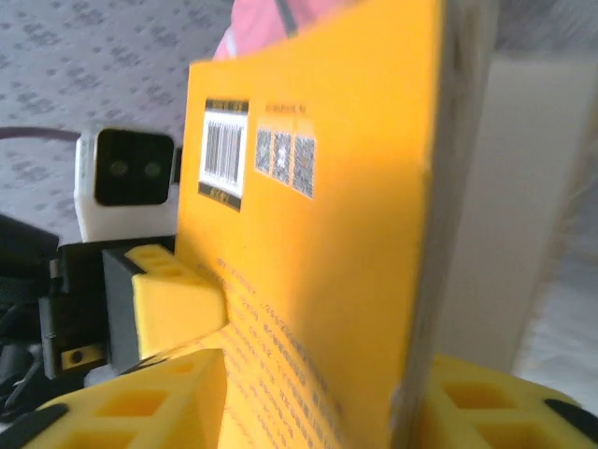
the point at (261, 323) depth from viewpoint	10.0 centimeters
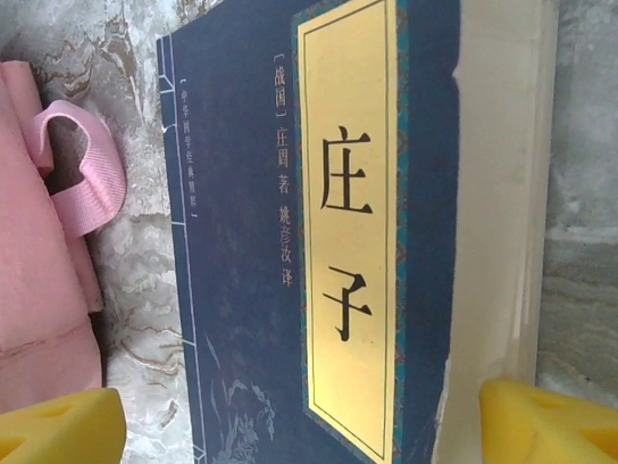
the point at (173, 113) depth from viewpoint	16.6 centimeters
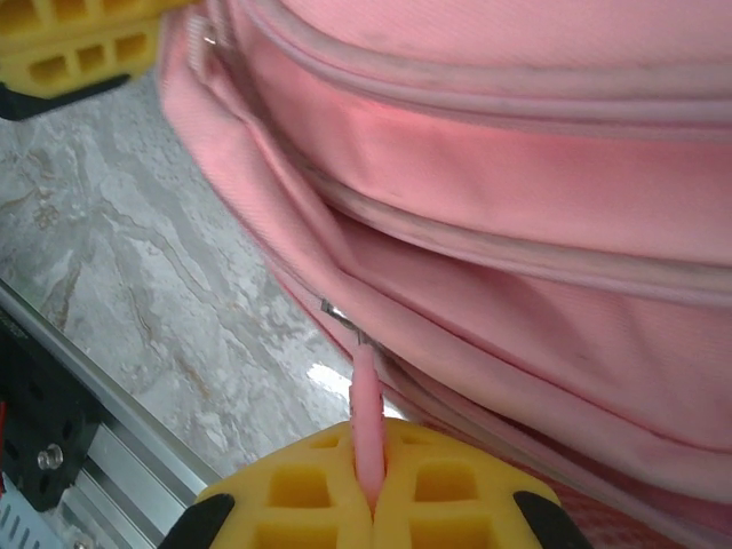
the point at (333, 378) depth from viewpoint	18.9 centimeters
